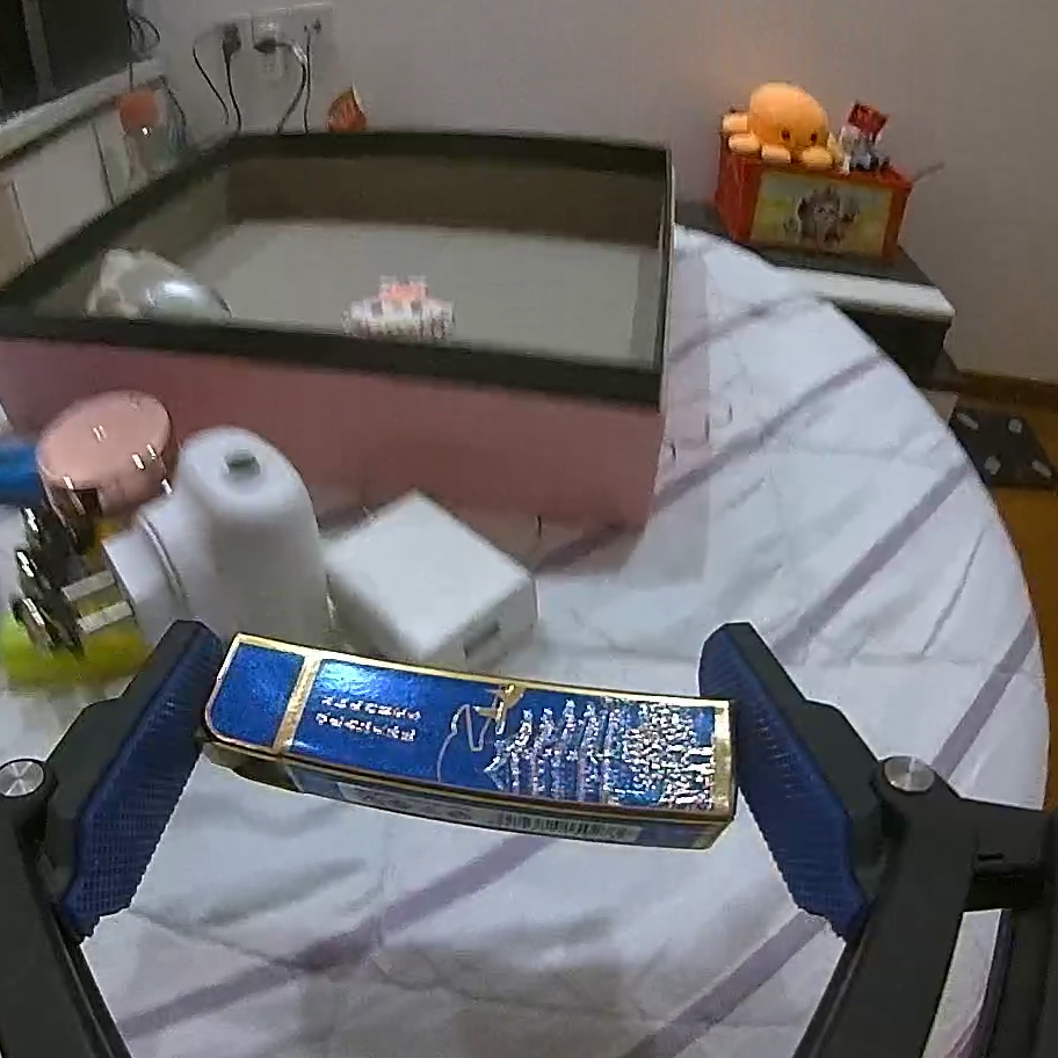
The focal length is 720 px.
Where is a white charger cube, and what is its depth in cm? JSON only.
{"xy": [422, 589], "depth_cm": 17.9}
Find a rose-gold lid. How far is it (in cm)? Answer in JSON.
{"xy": [107, 453], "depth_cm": 18.4}
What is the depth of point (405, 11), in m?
1.117
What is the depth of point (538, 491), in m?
0.218
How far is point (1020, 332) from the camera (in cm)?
128.5
